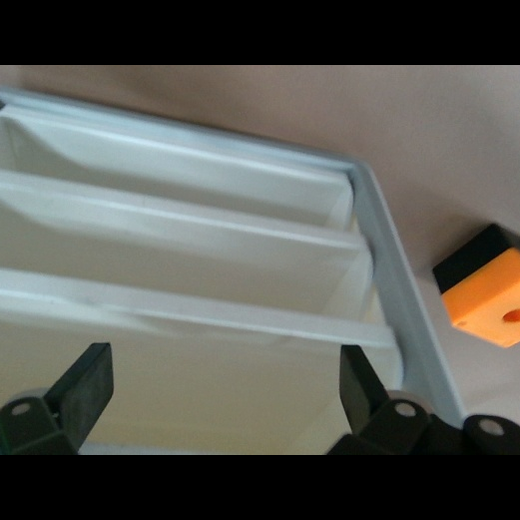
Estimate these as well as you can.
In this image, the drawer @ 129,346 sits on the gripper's left.
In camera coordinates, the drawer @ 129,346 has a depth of 8 inches.
